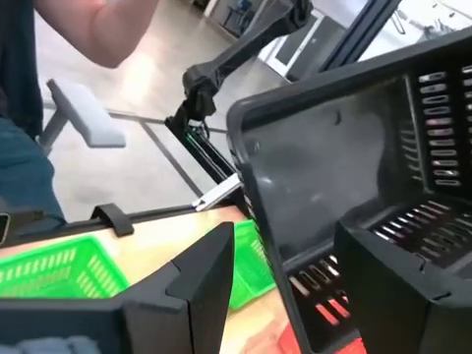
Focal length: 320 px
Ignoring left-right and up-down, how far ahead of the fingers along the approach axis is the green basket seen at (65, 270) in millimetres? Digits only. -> 192
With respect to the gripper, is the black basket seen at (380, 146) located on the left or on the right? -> right
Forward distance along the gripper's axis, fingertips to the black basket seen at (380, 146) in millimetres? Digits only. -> 102
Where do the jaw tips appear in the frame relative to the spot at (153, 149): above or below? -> below
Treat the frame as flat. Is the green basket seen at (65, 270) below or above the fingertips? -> below
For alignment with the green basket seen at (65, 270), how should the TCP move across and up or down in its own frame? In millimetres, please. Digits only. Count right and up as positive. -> -216, -159
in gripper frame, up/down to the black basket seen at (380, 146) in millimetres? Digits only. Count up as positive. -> 4
